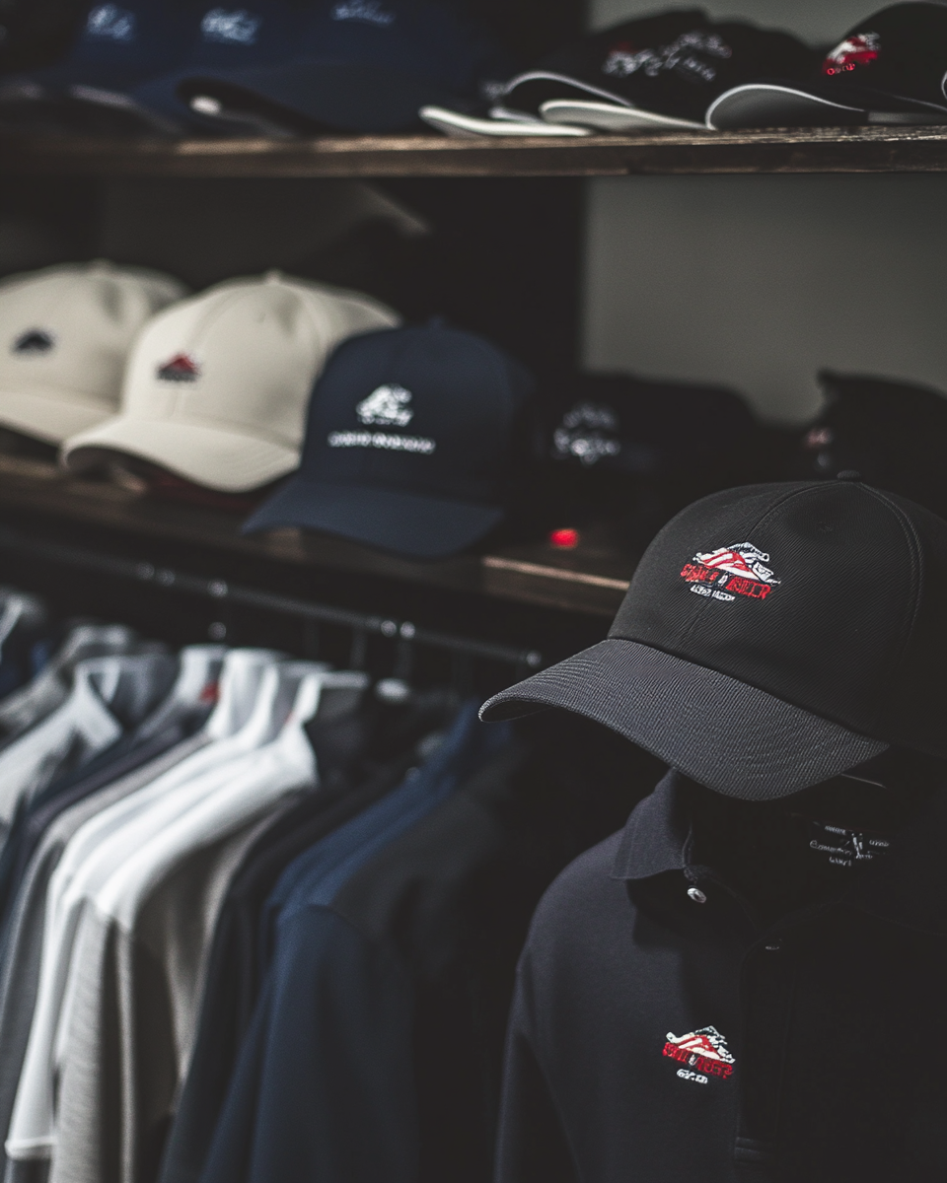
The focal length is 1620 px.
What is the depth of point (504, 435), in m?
1.018
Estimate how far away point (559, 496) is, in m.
1.072
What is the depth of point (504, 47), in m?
1.130
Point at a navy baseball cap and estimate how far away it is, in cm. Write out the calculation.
Pixel: (407, 444)
Endpoints: (244, 531), (511, 359)
Apparent span = sqrt((511 - 244)^2 + (531 - 359)^2) = 318 px
Real span ≈ 20.2 cm
Distance from the camera = focal length * real span / apparent span = 1620 * 20.2 / 318 = 102.9 cm
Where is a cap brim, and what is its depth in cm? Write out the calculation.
Pixel: (693, 720)
Endpoints: (491, 698), (875, 755)
Apparent span = sqrt((875 - 491)^2 + (755 - 698)^2) = 388 px
Real span ≈ 18.0 cm
Distance from the camera = focal length * real span / apparent span = 1620 * 18.0 / 388 = 75.2 cm
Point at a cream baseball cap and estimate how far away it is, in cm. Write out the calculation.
Pixel: (229, 381)
Endpoints: (72, 468), (366, 296)
Apparent span = sqrt((366 - 72)^2 + (468 - 296)^2) = 341 px
Real span ≈ 23.9 cm
Distance from the camera = focal length * real span / apparent span = 1620 * 23.9 / 341 = 113.5 cm
